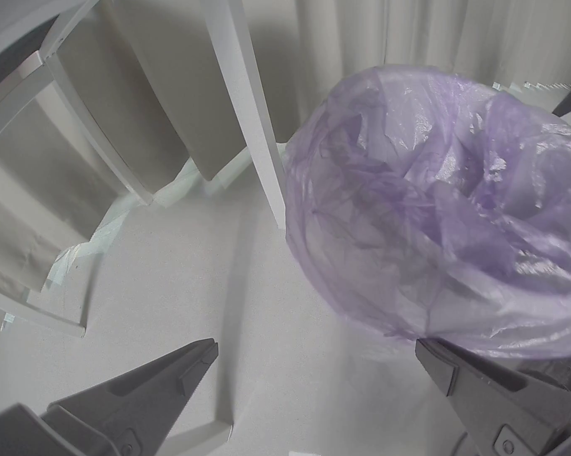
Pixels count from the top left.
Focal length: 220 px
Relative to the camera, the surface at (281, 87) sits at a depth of 37.1cm.
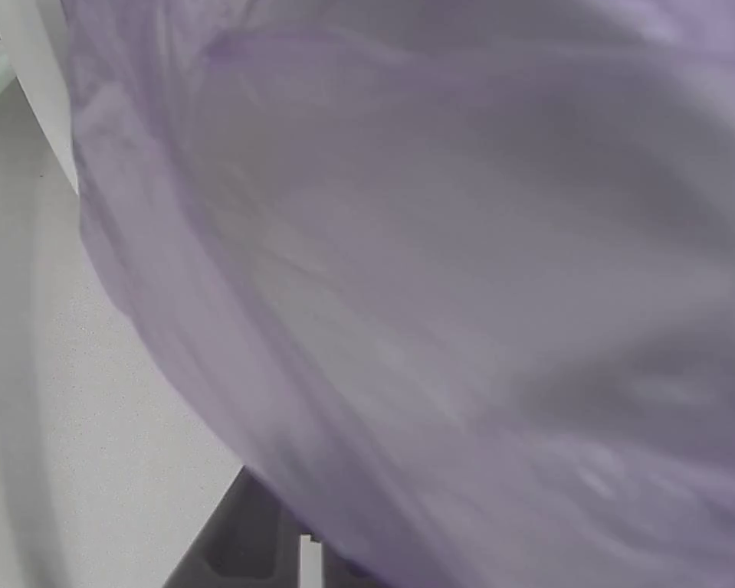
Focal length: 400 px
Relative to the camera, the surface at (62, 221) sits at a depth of 23.2cm.
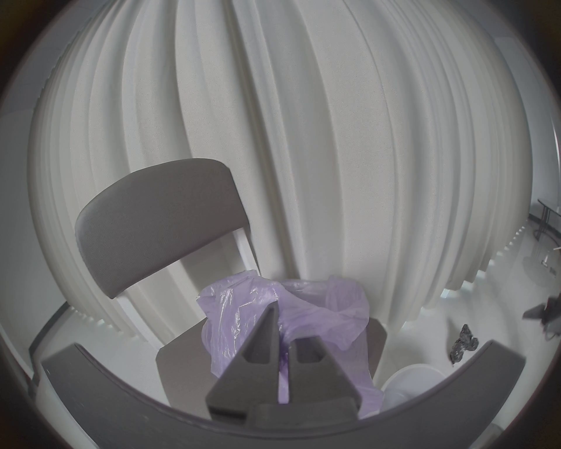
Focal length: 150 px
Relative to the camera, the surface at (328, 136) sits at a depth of 32.9cm.
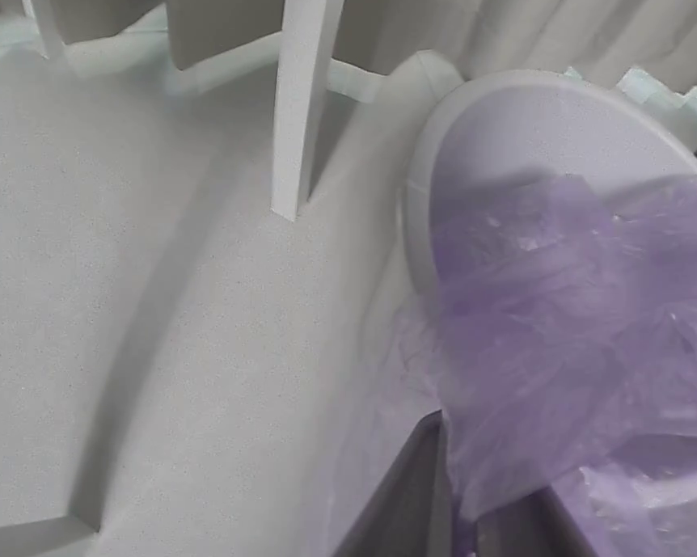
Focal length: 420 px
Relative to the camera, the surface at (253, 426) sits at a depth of 34.1cm.
